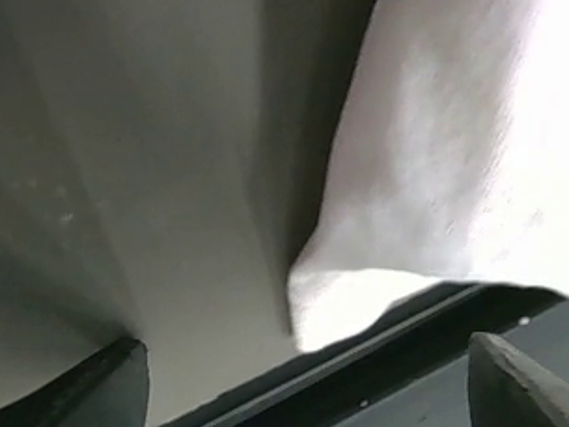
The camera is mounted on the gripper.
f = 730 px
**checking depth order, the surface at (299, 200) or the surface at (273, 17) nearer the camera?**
The surface at (273, 17), by the look of it.

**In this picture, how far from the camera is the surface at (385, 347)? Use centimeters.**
Somewhere near 19.8 cm.

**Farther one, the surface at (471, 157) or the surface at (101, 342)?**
I think the surface at (101, 342).

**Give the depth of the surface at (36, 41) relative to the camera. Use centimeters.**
Looks like 10.1 cm.

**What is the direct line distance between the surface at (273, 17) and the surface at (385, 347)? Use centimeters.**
I get 11.0 cm.

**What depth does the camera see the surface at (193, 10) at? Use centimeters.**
The surface at (193, 10) sits about 10.9 cm away.

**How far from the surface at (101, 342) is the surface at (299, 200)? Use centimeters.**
It comes to 4.8 cm.

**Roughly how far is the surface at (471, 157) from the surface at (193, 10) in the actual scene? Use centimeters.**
approx 4.9 cm

